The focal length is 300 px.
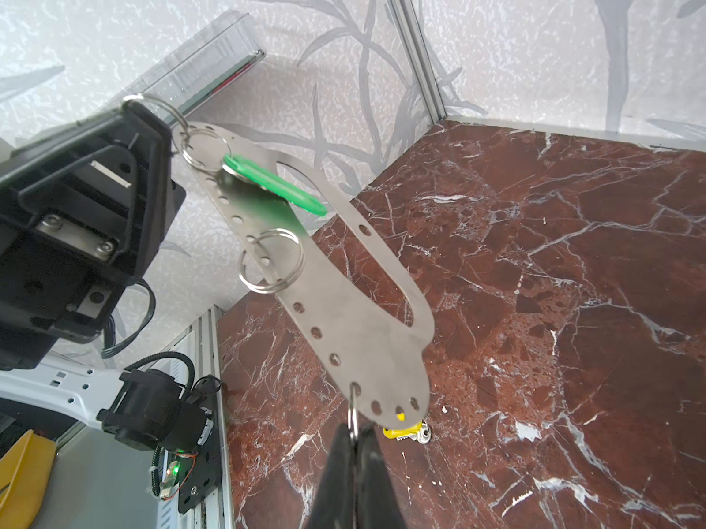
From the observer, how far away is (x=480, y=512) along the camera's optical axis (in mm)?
261

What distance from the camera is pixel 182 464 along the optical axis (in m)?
0.456

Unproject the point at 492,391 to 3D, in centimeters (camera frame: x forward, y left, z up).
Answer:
(31.4, -14.7, -12.5)

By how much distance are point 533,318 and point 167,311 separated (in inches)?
29.82

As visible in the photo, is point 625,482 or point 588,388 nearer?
point 625,482

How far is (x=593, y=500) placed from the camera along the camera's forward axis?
0.762 ft

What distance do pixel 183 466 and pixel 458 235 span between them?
0.542 m

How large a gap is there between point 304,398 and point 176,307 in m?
0.470

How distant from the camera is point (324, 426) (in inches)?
15.27

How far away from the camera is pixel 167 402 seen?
0.416 meters

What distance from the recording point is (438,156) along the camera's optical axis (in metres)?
0.638

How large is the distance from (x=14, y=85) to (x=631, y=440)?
0.887 m

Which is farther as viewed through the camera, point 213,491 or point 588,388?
point 213,491

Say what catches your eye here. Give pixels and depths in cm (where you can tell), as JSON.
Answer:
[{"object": "green key", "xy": [277, 185]}, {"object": "desk", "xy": [580, 274], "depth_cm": 33.9}, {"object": "keyring", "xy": [299, 262]}]

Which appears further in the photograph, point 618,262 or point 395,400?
point 618,262

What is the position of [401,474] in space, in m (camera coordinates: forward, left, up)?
(0.310, -0.050, -0.205)

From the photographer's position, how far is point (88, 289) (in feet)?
0.503

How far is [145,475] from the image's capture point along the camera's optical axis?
0.501 metres
